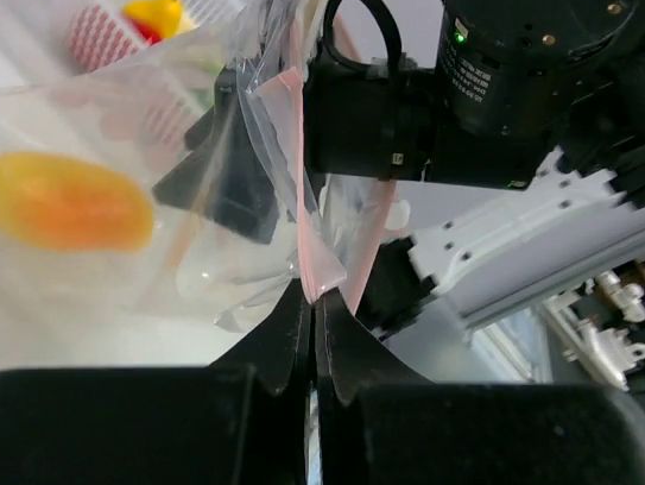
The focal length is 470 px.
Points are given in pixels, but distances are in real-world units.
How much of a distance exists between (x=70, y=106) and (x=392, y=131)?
1.212 ft

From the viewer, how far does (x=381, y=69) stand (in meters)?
0.21

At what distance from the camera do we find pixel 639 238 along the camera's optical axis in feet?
2.31

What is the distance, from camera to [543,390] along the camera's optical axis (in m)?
0.03

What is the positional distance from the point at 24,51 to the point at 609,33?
19.95 inches

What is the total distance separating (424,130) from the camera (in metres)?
0.21

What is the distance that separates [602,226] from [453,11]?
693mm

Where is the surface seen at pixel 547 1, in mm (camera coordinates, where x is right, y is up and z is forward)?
(72, 77, 147)

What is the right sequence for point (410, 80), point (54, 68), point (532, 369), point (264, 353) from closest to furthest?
1. point (264, 353)
2. point (410, 80)
3. point (54, 68)
4. point (532, 369)

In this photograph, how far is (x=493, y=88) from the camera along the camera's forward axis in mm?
165

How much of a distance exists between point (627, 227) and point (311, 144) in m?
0.68

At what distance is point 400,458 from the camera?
3.1 cm

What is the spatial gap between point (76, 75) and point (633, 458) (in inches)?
22.23

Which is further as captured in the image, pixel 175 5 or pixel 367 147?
pixel 175 5

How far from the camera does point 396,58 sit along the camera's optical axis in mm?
206

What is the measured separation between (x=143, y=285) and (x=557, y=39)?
360 mm

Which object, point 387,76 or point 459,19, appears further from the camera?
point 387,76

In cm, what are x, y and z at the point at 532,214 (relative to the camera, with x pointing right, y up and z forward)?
(19.8, 2.7, 44.2)

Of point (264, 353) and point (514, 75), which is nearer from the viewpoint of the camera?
point (264, 353)

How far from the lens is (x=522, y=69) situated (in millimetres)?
152

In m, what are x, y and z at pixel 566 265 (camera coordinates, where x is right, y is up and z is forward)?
(0.399, -0.038, 0.769)

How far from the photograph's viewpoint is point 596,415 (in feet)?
0.11

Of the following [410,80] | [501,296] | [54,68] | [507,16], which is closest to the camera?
[507,16]
